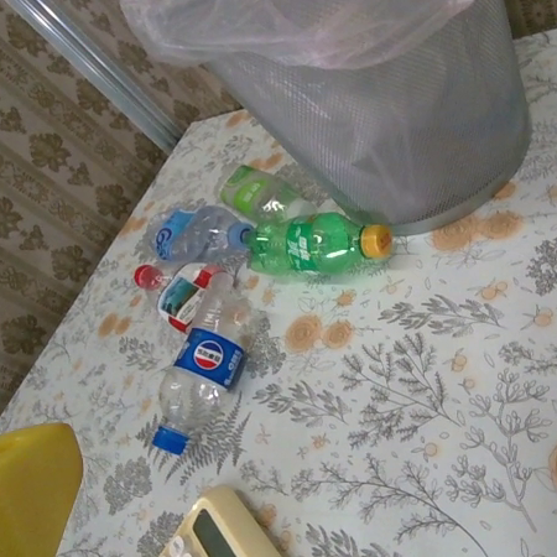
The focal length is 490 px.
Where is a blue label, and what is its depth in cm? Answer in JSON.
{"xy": [209, 355], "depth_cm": 45.6}
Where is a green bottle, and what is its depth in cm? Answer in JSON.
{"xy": [323, 241], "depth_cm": 45.1}
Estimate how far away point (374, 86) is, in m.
0.330
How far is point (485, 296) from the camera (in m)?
0.386
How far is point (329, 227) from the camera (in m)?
0.455
